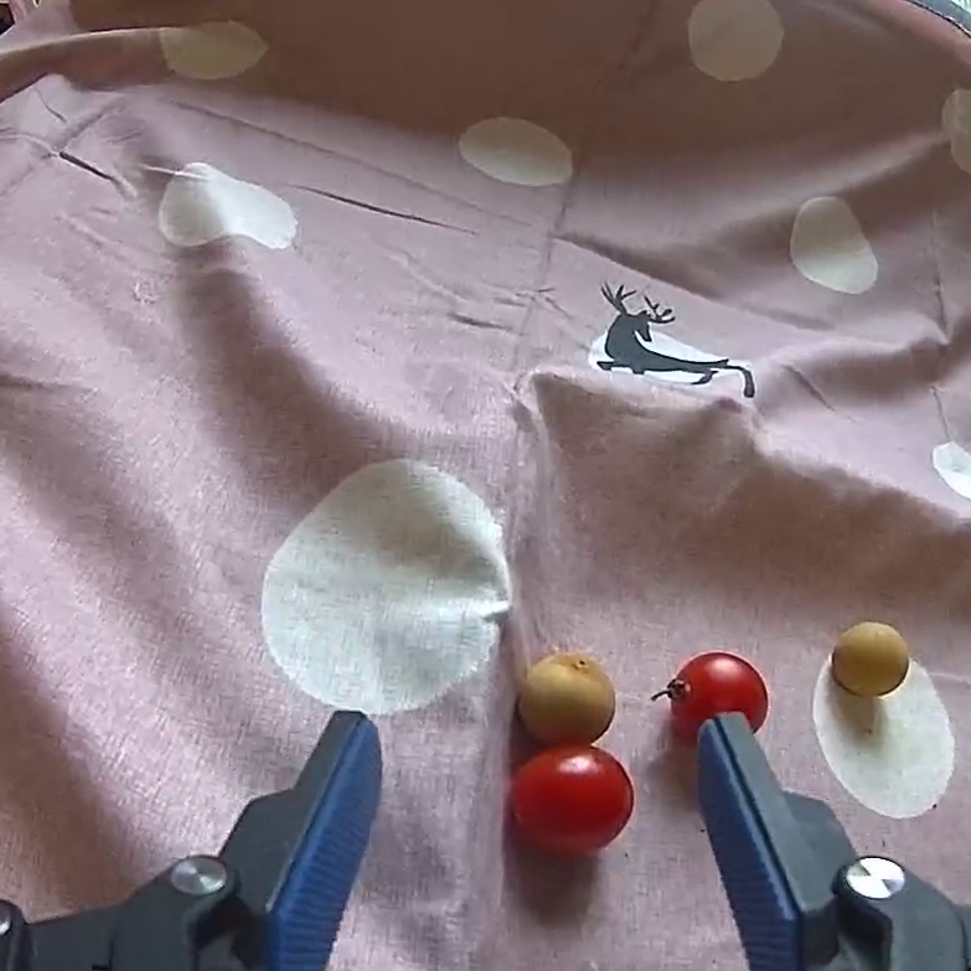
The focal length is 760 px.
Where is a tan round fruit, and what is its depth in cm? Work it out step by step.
Position in the image: (564, 700)
Edge pixels: (517, 698), (615, 698)
Size in the image = 615 − 517 = 98 px
Real size ≈ 2.6 cm
Distance = focal length × real size ÷ size in the image = 760 × 2.6 ÷ 98 = 20.2 cm
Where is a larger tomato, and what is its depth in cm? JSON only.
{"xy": [572, 794], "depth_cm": 17.4}
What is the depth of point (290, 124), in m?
0.34
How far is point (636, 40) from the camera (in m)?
0.41
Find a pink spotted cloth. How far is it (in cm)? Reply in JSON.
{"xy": [448, 268], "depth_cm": 31.3}
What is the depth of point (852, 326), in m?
0.39
